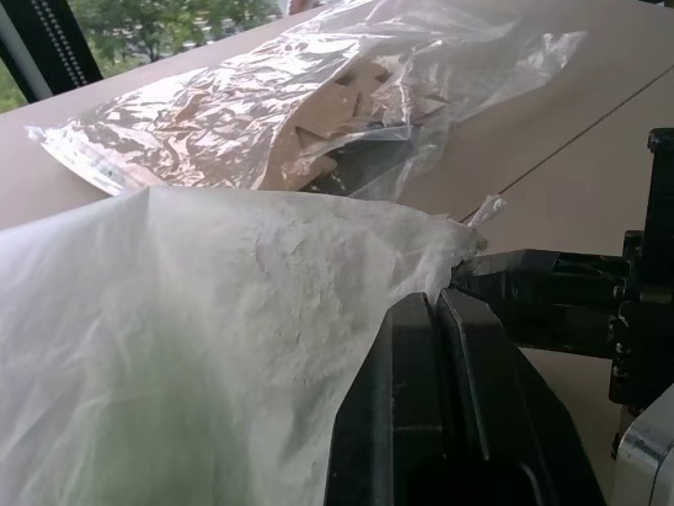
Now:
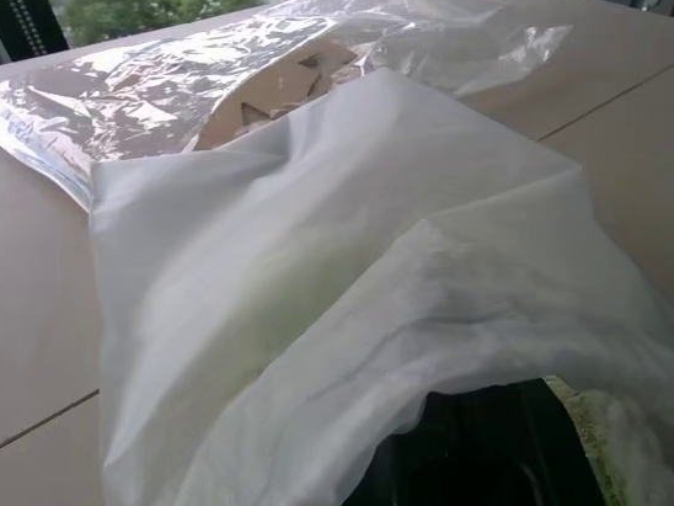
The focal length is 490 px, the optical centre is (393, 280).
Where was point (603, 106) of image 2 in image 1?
[618, 107]
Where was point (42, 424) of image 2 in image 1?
hidden
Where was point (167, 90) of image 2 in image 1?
[226, 117]
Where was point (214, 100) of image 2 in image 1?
[273, 125]
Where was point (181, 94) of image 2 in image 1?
[240, 120]
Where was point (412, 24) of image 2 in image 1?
[438, 40]
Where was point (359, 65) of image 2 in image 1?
[397, 85]
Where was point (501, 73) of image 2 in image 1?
[523, 81]
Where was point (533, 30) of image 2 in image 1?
[548, 36]
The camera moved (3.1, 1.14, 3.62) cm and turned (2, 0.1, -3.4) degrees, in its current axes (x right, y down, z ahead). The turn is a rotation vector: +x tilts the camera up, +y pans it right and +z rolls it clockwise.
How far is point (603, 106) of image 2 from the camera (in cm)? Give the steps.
In image 1: (618, 107)
Lens distortion: small
Without the rotation = (618, 107) rotated by (-2, -0.1, 3.4) degrees = (624, 140)
Parallax in y = 140 - 106 = 34 px
Pixels from centre = 140 - 280 = -140 px
Depth = (focal length * move down - pixels from centre * move ahead) / parallax = (490 * 1.14 - (-140) * 3.62) / 34 = (558.6 - (-506.8)) / 34 = 1065.4 / 34 = 31.3 cm
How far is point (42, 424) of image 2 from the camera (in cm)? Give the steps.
In image 1: hidden, so can't triangulate
Depth by eye ~ 14.7 cm
